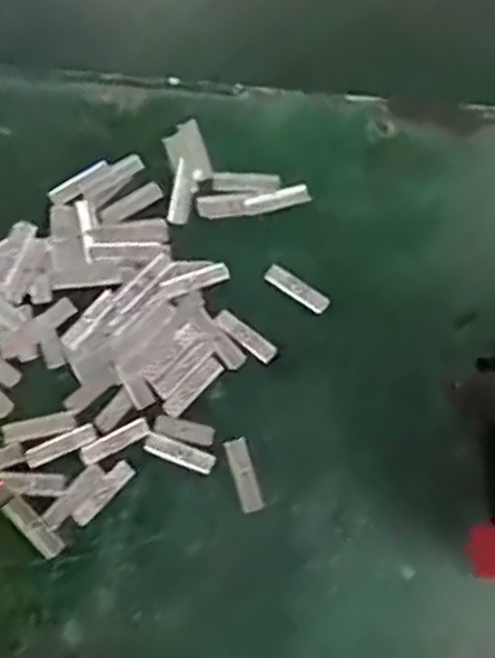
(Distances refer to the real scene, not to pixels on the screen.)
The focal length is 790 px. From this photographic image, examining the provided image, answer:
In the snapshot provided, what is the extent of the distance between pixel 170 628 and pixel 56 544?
5.9 centimetres

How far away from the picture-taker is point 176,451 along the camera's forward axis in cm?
34.0

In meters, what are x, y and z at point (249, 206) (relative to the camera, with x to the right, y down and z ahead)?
(0.002, -0.057, 0.360)

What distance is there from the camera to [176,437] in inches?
13.45

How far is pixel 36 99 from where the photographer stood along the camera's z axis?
0.383 meters

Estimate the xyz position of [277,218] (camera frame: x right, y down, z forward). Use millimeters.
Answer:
(14, -51, 359)

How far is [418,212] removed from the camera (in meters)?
0.351

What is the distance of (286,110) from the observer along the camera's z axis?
1.213ft

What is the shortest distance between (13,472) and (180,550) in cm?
7.8

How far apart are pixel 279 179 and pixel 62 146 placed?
0.339 feet

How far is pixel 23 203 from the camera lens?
36.5cm

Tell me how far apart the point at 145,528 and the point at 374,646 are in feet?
0.342

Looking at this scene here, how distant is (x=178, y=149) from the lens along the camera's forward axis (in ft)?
1.199

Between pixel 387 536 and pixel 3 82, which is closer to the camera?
pixel 387 536

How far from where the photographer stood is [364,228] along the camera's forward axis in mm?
355

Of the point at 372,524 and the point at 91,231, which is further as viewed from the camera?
the point at 91,231

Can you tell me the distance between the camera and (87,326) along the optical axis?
13.98 inches

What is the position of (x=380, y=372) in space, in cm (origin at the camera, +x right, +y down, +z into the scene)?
(5.7, 1.8, 33.4)

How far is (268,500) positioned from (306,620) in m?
0.049

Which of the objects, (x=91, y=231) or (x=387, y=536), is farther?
(x=91, y=231)

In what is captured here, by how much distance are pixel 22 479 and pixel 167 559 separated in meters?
0.070
